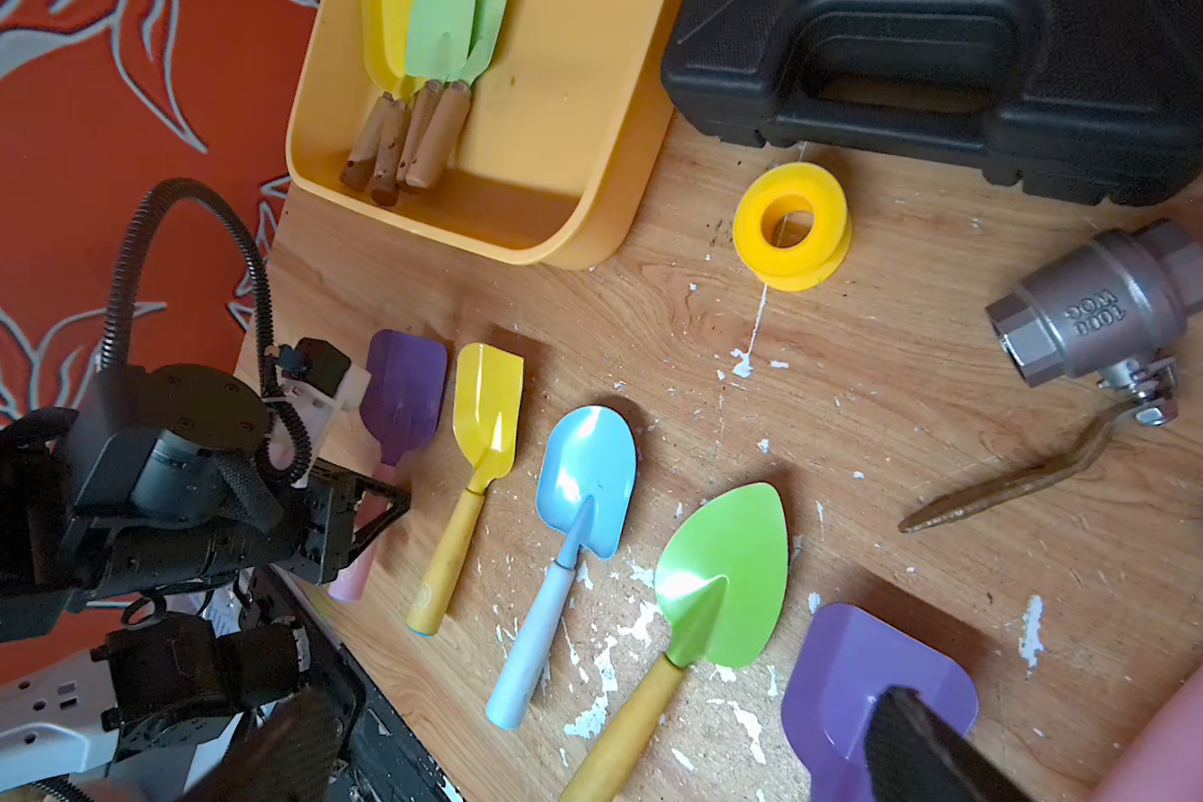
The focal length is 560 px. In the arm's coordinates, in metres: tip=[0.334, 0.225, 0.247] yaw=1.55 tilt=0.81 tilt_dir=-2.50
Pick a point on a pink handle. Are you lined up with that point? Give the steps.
Pink handle: at (1156, 794)
Spot straight below the gripper: (848, 570)
Gap right in the image ~ 0.103 m
Gap up in the image ~ -0.061 m
Image right, in the arm's axes = (cos(yaw), sin(yaw)) = (cos(1.55), sin(1.55)) = (0.021, 1.000)
Image up, in the arm's axes = (-sin(yaw), cos(yaw)) = (-1.000, 0.021)
Move = gap right * image right + gap up * image up = 0.103 * (0.021, 1.000) + (-0.061) * (-1.000, 0.021) = (0.063, 0.102) m
Goal = tip + move = (0.334, 0.225) + (0.063, 0.102) = (0.397, 0.327) m
Length of the move = sqrt(0.063**2 + 0.102**2) = 0.120 m
Lined up (within 0.02 m)? 0.120 >= 0.02, so no
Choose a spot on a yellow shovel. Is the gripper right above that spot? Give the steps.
Yellow shovel: at (487, 369)
Spot straight below the gripper: (848, 570)
Gap right in the image ~ -0.234 m
Gap up in the image ~ 0.117 m
Image right, in the arm's axes = (cos(yaw), sin(yaw)) = (cos(1.55), sin(1.55)) = (0.021, 1.000)
Image up, in the arm's axes = (-sin(yaw), cos(yaw)) = (-1.000, 0.021)
Move = gap right * image right + gap up * image up = -0.234 * (0.021, 1.000) + 0.117 * (-1.000, 0.021) = (-0.122, -0.232) m
Goal = tip + move = (0.334, 0.225) + (-0.122, -0.232) = (0.212, -0.007) m
Length of the move = sqrt((-0.122)**2 + (-0.232)**2) = 0.262 m
Lined up (within 0.02 m)? 0.262 >= 0.02, so no
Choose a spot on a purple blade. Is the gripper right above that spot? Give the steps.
Purple blade: at (404, 394)
Spot straight below the gripper: (848, 570)
Gap right in the image ~ -0.348 m
Gap up in the image ~ 0.111 m
Image right, in the arm's axes = (cos(yaw), sin(yaw)) = (cos(1.55), sin(1.55)) = (0.021, 1.000)
Image up, in the arm's axes = (-sin(yaw), cos(yaw)) = (-1.000, 0.021)
Move = gap right * image right + gap up * image up = -0.348 * (0.021, 1.000) + 0.111 * (-1.000, 0.021) = (-0.118, -0.346) m
Goal = tip + move = (0.334, 0.225) + (-0.118, -0.346) = (0.216, -0.121) m
Length of the move = sqrt((-0.118)**2 + (-0.346)**2) = 0.366 m
Lined up (within 0.02 m)? 0.366 >= 0.02, so no
